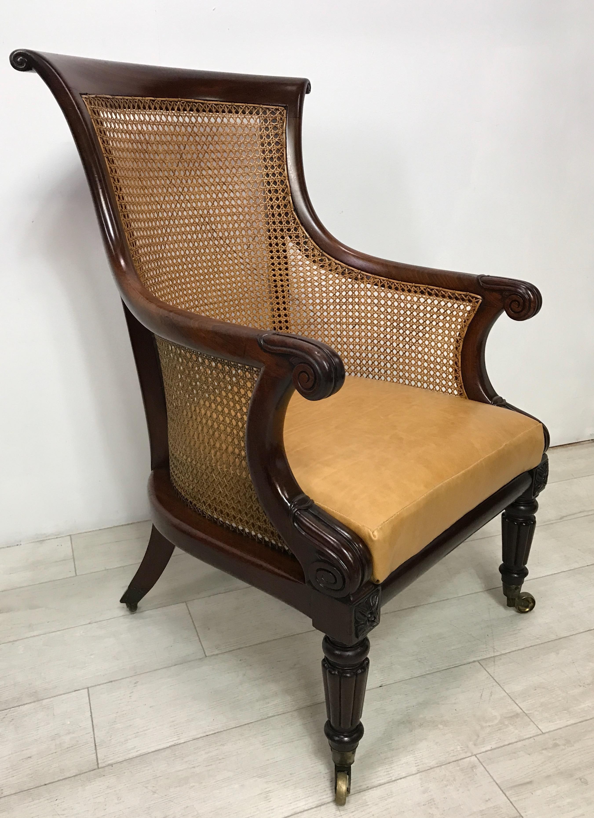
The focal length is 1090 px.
- the chair arm at x=264, y=430 depth estimate: 1.60m
- distance from the upholstered seat cushion at x=404, y=460 to the chair arm at x=264, y=430: 0.26m
